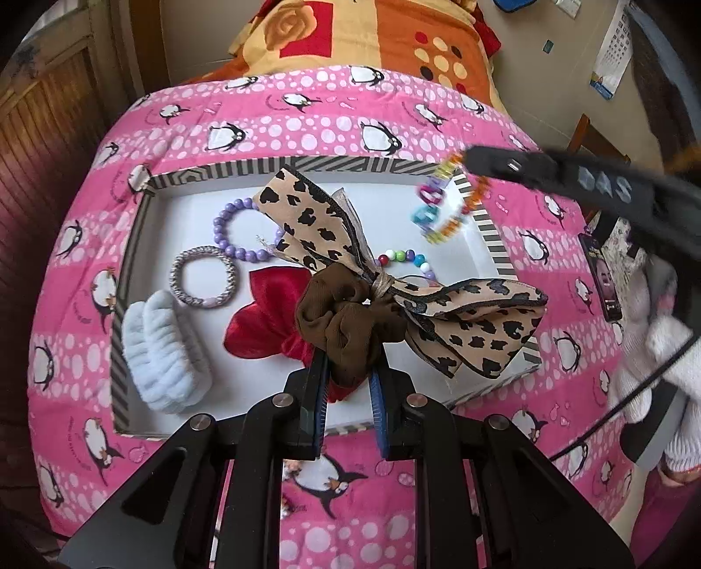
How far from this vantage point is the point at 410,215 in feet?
0.867

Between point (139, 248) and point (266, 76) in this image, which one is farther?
point (266, 76)

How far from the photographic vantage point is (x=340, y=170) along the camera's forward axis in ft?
0.821

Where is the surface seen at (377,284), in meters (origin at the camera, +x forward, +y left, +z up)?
(0.120, -0.014, 0.001)

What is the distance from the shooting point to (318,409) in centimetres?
7.5

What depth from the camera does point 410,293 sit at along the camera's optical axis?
11.5cm

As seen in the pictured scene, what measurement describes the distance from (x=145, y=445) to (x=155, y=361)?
0.275 ft

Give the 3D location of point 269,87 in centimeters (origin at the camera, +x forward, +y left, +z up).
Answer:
(30.8, 11.4, 29.5)

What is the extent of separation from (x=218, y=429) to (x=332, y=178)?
0.809ft

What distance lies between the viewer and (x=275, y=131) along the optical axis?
0.280 metres

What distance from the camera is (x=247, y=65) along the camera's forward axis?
0.359m

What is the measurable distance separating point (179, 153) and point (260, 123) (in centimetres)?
10.8

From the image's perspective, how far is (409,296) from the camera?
11.4 cm

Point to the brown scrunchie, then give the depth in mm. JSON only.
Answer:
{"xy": [351, 326], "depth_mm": 95}

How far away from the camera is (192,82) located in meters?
0.356

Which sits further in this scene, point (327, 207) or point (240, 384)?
point (240, 384)

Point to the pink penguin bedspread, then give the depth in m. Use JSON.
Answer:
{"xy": [307, 122], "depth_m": 0.289}

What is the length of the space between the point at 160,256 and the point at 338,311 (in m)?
0.193

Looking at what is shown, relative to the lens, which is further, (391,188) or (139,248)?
(391,188)
